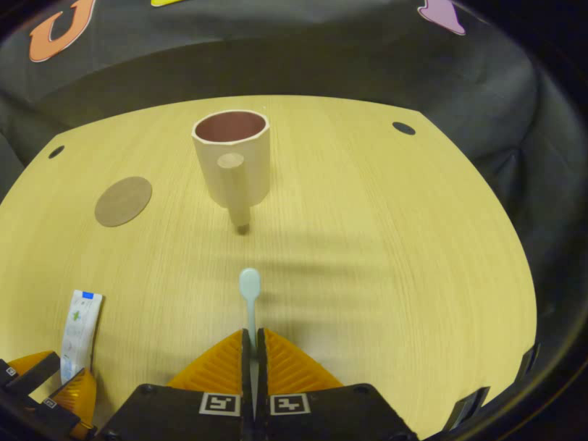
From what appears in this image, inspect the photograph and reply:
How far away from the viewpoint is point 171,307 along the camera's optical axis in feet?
0.610

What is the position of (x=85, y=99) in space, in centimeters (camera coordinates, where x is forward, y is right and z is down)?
(37.3, -52.2, -40.9)

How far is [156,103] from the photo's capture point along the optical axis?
1.518ft

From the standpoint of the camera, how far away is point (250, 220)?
24.2 centimetres

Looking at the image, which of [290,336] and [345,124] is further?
[345,124]

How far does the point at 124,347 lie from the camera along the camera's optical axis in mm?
150

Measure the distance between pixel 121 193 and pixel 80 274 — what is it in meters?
0.145

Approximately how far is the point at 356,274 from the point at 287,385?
0.543ft

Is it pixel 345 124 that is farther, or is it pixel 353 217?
pixel 345 124

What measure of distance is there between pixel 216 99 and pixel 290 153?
0.995ft

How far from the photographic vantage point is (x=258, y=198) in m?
0.270

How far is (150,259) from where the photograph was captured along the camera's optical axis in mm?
216

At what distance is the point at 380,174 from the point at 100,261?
1.296 ft

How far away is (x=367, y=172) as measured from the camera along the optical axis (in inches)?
13.11

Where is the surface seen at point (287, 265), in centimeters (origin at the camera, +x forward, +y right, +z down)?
(22.8, -0.6, 4.9)

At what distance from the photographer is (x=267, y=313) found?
0.639ft

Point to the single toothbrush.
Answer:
(249, 297)

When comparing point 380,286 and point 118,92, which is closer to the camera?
point 380,286
